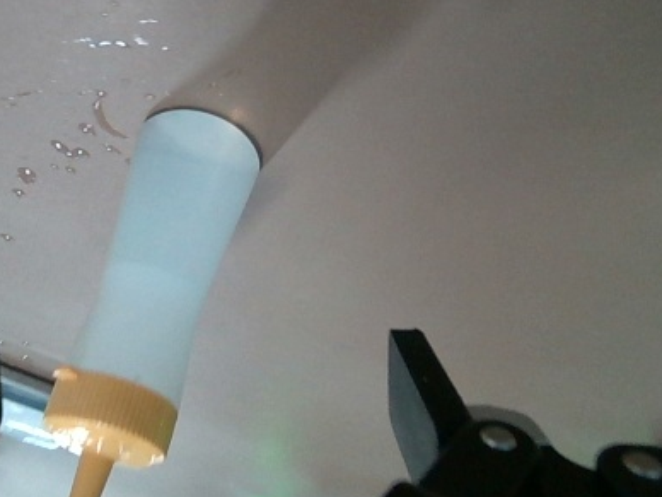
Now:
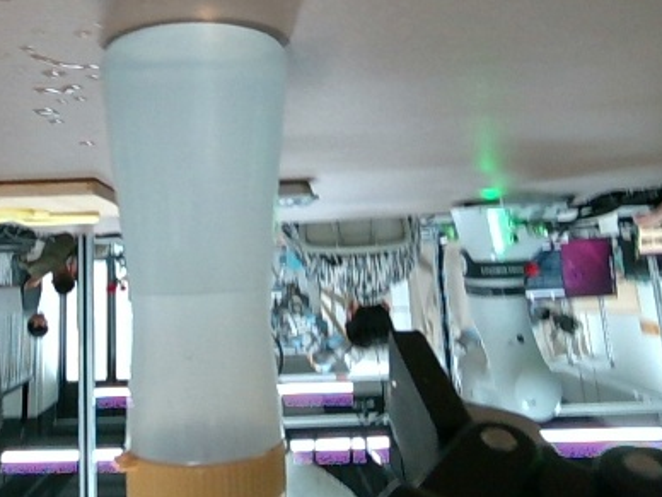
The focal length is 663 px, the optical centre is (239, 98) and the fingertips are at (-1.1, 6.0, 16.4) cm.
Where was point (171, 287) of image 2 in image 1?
[149, 260]
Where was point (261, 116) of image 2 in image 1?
[236, 203]
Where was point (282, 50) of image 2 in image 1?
[255, 172]
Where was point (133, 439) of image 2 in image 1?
[75, 358]
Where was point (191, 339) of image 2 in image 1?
[154, 300]
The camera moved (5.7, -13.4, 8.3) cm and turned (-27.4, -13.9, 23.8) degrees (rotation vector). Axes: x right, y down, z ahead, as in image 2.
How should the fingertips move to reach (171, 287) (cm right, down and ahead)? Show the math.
In image 1: (149, 260)
Lens distortion: small
Corrected for the turn = (149, 260) rotated by (27.4, 13.9, -23.8) degrees = (316, -67)
Parallax in y = -67 - 287 = -354 px
Pixels from centre = -67 - 98 = -165 px
Depth = (focal length * move down - pixels from centre * move ahead) / parallax = (663 * (-13.4) - (-165) * 8.3) / (-354) = (-8884.2 - (-1369.5)) / (-354) = -7514.7 / (-354) = 21.2 cm
Right of the camera = (x - centre x) * depth / focal length = (171 - 239) * 21.2 / 663 = -2.2 cm
Down from the camera = (y - centre y) * depth / focal length = (287 - 98) * 21.2 / 663 = 6.0 cm
Offset = (right, down, depth) - fingertips = (-2.2, 6.0, 21.2) - (-1.1, 6.0, 16.4) = (-1.1, 0.0, 4.8) cm
Would the fingertips close on that exact spot? no
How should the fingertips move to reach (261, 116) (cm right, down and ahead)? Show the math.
In image 1: (236, 203)
Lens distortion: small
Corrected for the turn = (236, 203) rotated by (27.4, 13.9, -23.8) degrees = (378, -161)
Parallax in y = -161 - 116 = -277 px
Pixels from centre = -161 - 98 = -259 px
Depth = (focal length * move down - pixels from centre * move ahead) / parallax = (663 * (-13.4) - (-259) * 8.3) / (-277) = (-8884.2 - (-2149.7)) / (-277) = -6734.5 / (-277) = 24.3 cm
Right of the camera = (x - centre x) * depth / focal length = (261 - 239) * 24.3 / 663 = 0.8 cm
Down from the camera = (y - centre y) * depth / focal length = (116 - 98) * 24.3 / 663 = 0.7 cm
Offset = (right, down, depth) - fingertips = (0.8, 0.7, 24.3) - (-1.1, 6.0, 16.4) = (1.9, -5.3, 7.9) cm
Would the fingertips close on that exact spot? no
